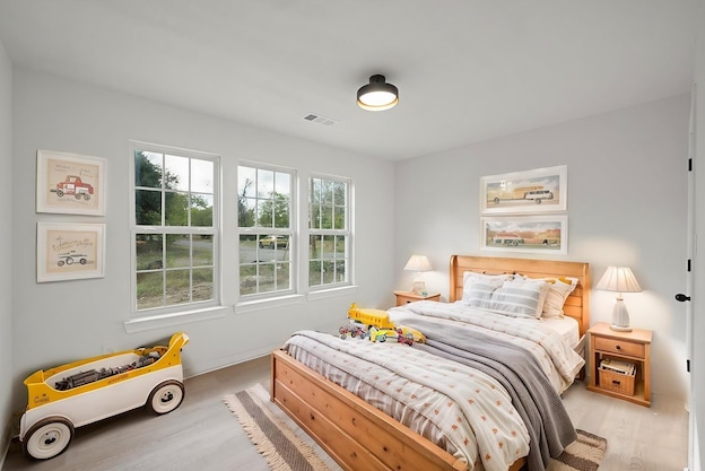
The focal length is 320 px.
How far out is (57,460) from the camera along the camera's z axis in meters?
2.02

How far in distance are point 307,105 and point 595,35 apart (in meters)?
2.14

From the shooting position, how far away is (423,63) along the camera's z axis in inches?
88.4

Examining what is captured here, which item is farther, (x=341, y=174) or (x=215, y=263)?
(x=341, y=174)

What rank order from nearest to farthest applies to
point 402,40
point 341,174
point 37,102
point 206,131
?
1. point 402,40
2. point 37,102
3. point 206,131
4. point 341,174

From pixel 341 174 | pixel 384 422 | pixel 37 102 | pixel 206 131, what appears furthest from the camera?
pixel 341 174

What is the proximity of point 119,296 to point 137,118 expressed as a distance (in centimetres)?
155

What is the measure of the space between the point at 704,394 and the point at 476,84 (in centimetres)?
227

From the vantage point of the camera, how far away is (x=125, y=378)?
236 centimetres

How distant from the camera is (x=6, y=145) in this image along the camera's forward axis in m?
2.11

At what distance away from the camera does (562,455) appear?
2.03 metres

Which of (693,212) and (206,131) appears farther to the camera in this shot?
(206,131)

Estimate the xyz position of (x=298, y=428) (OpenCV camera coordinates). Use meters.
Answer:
(-0.39, 1.40, 2.33)

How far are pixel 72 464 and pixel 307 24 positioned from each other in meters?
3.01

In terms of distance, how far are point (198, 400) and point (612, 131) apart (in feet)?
14.8

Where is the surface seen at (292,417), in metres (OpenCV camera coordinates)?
(-0.46, 1.38, 2.43)

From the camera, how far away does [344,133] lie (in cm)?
377

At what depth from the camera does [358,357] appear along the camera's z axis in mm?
2203

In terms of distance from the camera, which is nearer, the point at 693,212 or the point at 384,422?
the point at 384,422

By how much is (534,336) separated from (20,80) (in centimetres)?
427

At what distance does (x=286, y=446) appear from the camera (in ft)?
7.00

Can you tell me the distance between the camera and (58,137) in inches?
96.4

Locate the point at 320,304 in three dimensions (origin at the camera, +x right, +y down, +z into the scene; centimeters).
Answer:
(-42, 90, 420)
